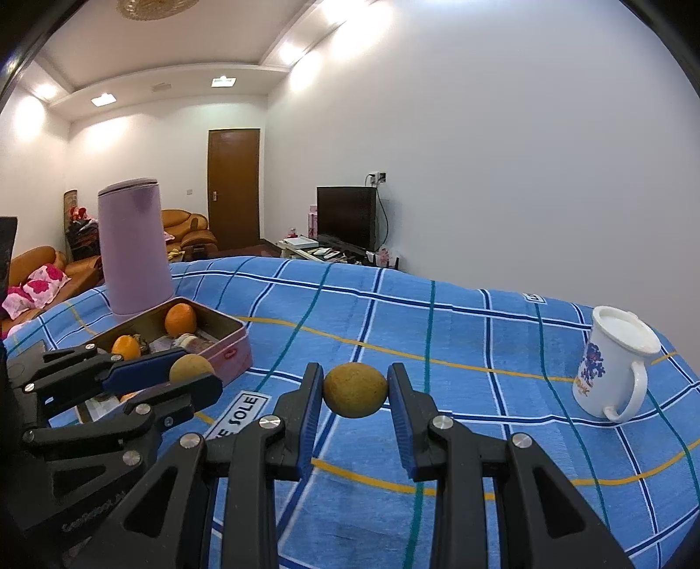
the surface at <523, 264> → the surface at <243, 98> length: 4.675 m
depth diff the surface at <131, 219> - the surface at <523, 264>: -0.781 m
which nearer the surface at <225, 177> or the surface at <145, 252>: the surface at <145, 252>
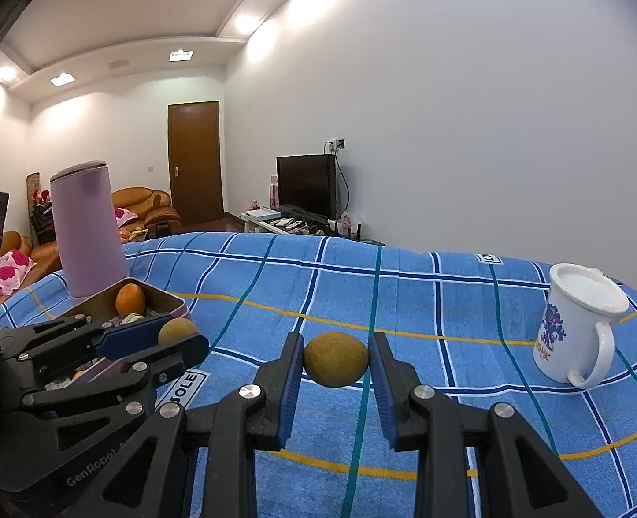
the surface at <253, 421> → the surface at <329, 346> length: 0.051 m
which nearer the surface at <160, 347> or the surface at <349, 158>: the surface at <160, 347>
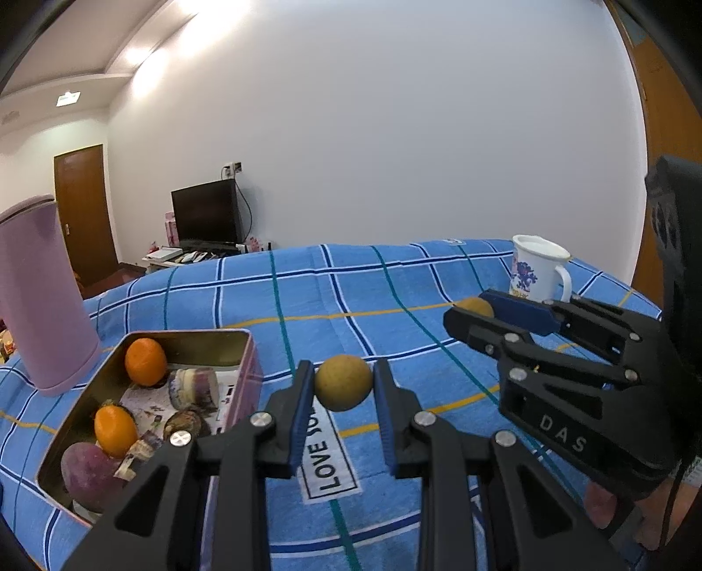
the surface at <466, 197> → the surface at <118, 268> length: 4.485 m
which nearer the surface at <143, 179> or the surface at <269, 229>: the surface at <269, 229>
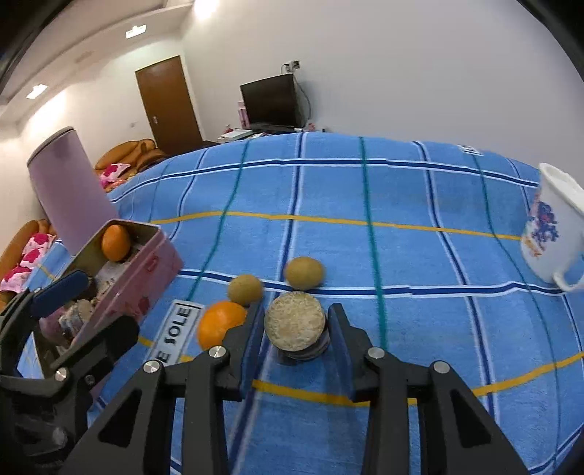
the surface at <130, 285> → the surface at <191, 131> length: 4.441 m
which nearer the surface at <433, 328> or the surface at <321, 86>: the surface at <433, 328>
